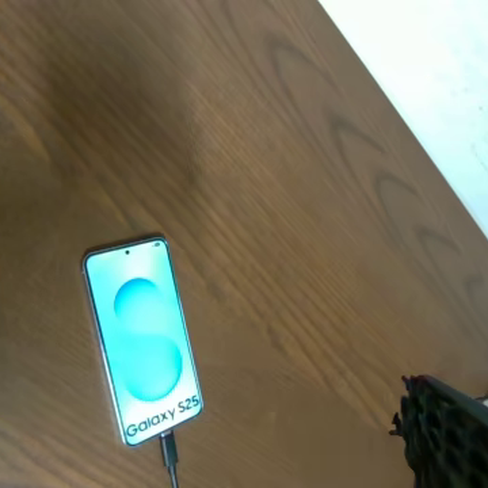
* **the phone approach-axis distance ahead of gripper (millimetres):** 191
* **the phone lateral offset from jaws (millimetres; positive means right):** -31
